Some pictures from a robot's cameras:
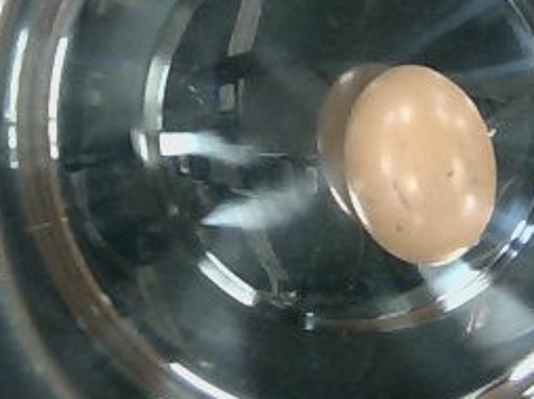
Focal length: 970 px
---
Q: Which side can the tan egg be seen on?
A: right
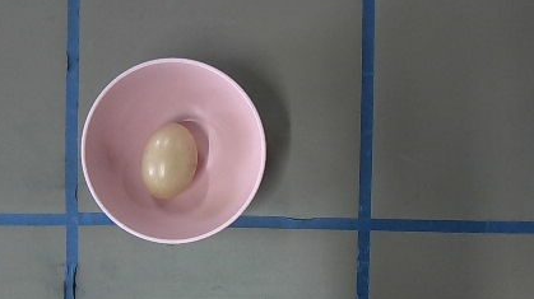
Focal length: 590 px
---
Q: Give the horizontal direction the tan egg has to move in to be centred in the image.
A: right
